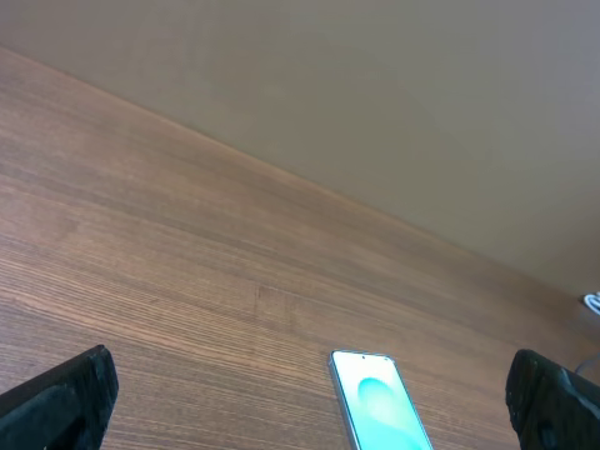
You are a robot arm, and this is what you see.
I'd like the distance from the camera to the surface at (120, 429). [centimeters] Depth: 23.1 cm.
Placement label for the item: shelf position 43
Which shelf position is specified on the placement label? The label specifies shelf position 43.
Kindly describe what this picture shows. The picture shows a brown wood-grain surface beside a plain greyish-beige area, with a phone-like object near the bottom, dark gripper fingers at the lower left and right, and part of a pale object at the right edge.
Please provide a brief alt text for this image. A device with a bright, pale turquoise face lies on a brown wood-grain surface between two black gripper fingers.
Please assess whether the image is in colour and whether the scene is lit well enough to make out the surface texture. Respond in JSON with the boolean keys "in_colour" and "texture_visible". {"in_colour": true, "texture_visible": true}
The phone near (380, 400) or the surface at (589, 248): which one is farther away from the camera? That would be the surface at (589, 248).
